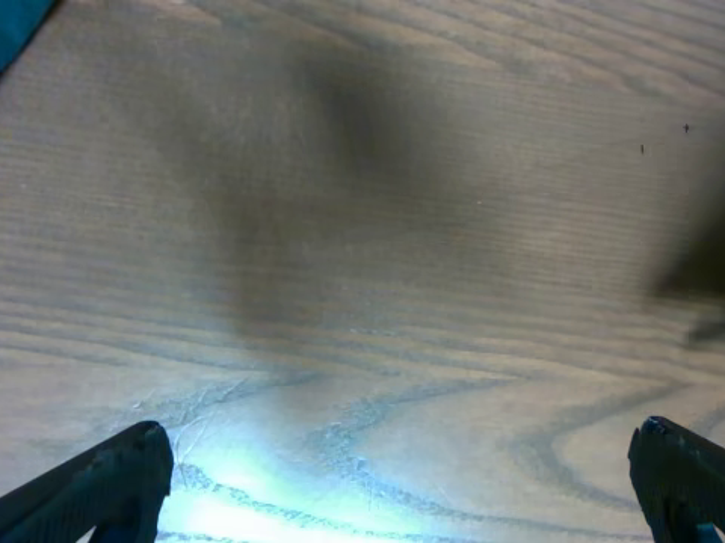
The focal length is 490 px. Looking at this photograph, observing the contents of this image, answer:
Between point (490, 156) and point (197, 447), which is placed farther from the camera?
point (490, 156)

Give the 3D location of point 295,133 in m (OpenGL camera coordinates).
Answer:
(-0.036, 0.074, -0.268)

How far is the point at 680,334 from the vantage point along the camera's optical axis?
0.283 meters

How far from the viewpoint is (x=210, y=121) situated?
0.263 m

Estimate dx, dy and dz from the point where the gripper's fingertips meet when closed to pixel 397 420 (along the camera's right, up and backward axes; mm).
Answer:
(12, -44, -161)

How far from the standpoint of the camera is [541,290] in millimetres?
274

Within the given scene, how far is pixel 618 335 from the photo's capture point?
0.277m

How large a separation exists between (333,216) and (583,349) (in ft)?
0.530

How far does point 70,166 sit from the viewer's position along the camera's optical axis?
25.1cm

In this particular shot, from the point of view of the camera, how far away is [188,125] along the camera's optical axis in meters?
0.261

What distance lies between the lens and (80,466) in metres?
0.075

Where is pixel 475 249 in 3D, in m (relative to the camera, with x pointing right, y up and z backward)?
(0.064, 0.012, -0.272)

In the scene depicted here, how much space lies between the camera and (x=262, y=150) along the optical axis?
0.264 m

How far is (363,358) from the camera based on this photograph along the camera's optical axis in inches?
10.13

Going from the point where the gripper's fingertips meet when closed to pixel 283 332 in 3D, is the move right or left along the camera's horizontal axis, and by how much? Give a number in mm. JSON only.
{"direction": "left", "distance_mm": 47}

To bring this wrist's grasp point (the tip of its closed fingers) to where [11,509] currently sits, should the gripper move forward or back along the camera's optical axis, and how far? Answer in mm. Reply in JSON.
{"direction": "back", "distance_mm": 30}

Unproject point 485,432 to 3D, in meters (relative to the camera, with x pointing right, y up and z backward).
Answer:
(0.067, -0.087, -0.260)

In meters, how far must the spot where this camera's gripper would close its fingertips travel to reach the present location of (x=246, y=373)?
0.168

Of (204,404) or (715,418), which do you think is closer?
(204,404)

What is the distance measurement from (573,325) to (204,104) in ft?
0.775

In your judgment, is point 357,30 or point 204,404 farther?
point 357,30

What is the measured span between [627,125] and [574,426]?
0.617 feet

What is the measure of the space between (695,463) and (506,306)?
20.1 cm

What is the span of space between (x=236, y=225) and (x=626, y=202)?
9.02 inches

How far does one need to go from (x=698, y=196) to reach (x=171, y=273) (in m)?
0.317
